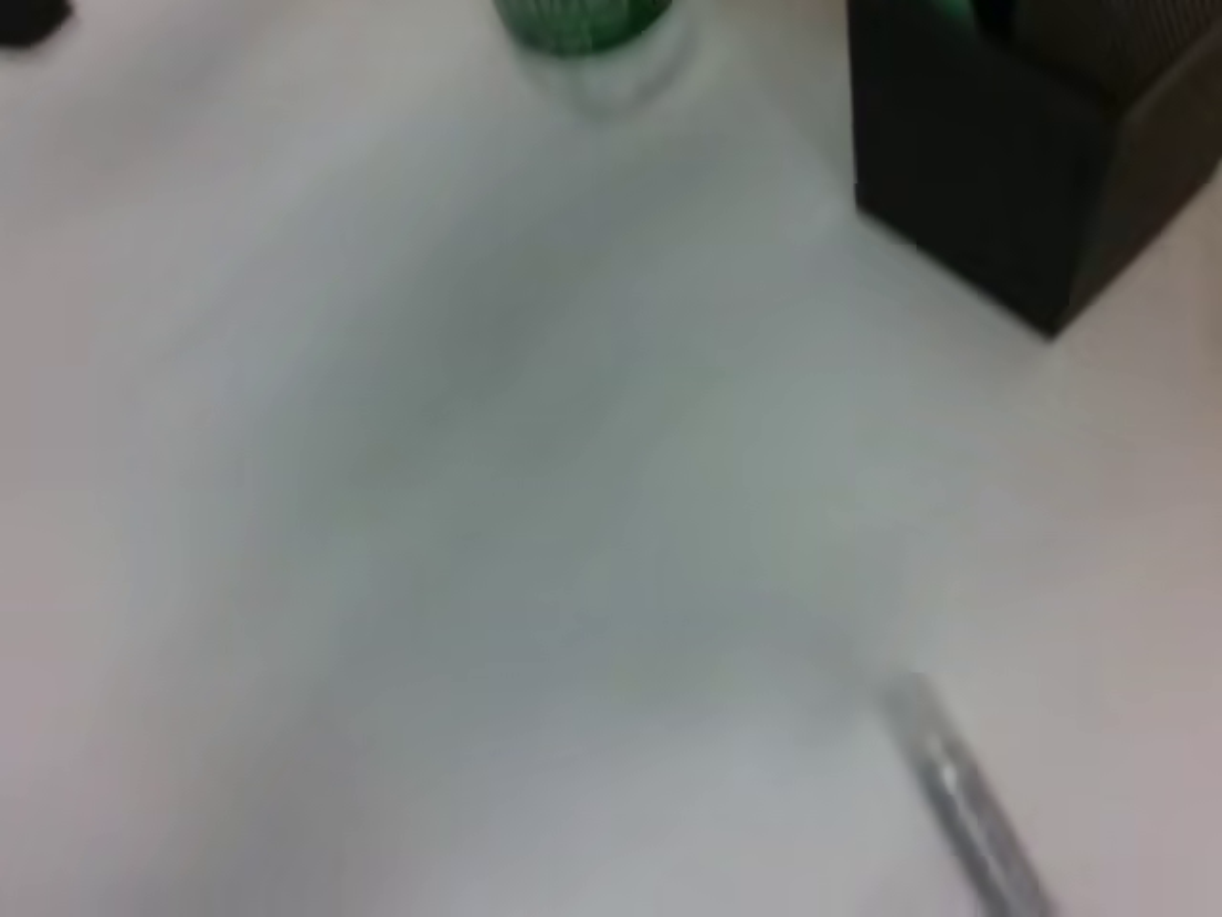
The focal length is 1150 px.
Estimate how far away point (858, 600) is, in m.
0.310
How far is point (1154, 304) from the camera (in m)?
0.320
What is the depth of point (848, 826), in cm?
29.3
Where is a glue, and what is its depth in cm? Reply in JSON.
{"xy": [974, 810], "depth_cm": 28.6}
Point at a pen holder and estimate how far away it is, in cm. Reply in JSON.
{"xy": [1012, 155], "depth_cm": 26.2}
